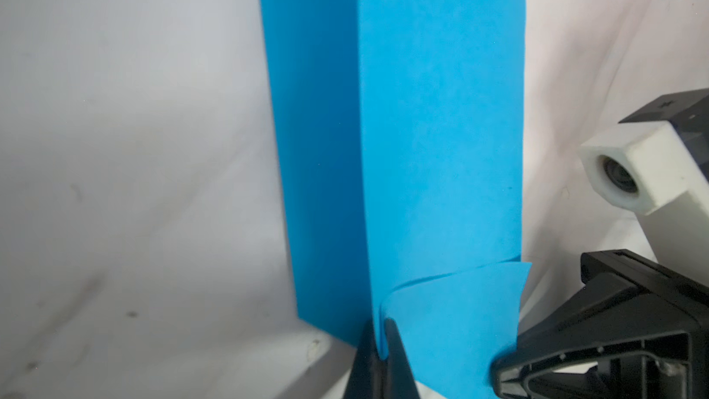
Please find the distance between the blue paper sheet at pixel <394, 5> and the gripper's fingertips.
A. 14.7 cm B. 9.3 cm
B
